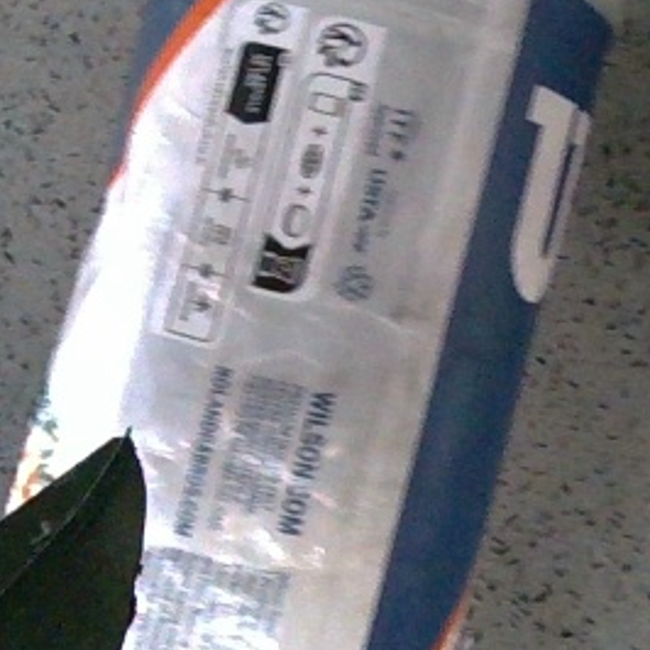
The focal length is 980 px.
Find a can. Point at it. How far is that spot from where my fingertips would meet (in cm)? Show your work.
Where the fingertips would meet: at (534, 472), depth ≈ 10.0 cm
Can: at (318, 265), depth ≈ 12.9 cm
Ahead = object depth - fingertip depth = 12.9 - 10.0 = 2.9 cm
Right of the fingertips ≈ -2.6 cm
Down from the fingertips ≈ -2.1 cm
Straight-line distance = √(ahead² + right² + down²) = √(2.9² + (-2.6)² + (-2.1)²) = 4.4 cm
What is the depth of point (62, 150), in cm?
20.8
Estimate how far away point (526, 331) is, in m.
0.147
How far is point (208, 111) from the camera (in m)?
0.130
